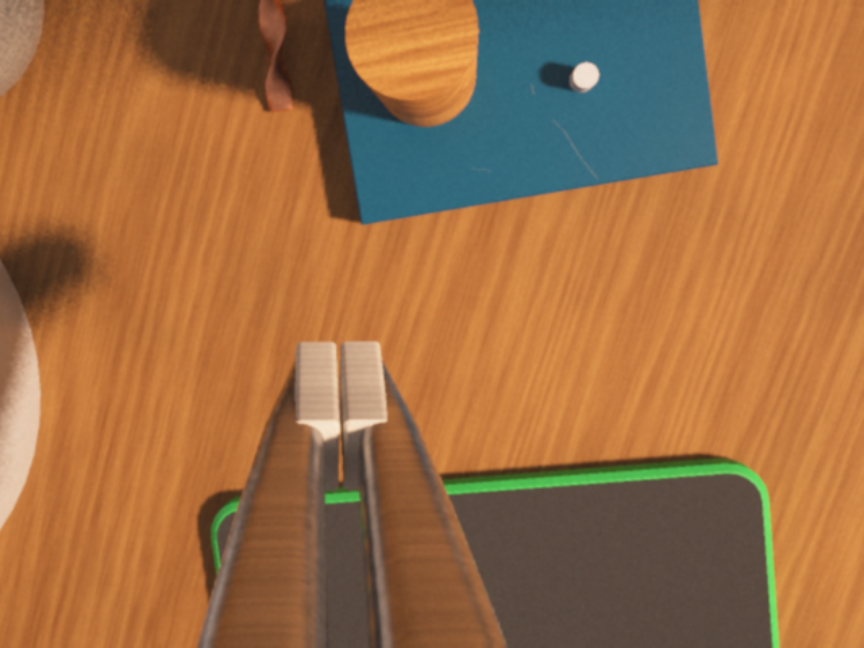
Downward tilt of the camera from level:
82°
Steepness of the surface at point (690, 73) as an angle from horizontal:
0°
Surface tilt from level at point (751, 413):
0°
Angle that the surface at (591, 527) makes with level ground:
0°
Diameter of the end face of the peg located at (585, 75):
0.6 cm
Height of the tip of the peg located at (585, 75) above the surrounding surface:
0.9 cm
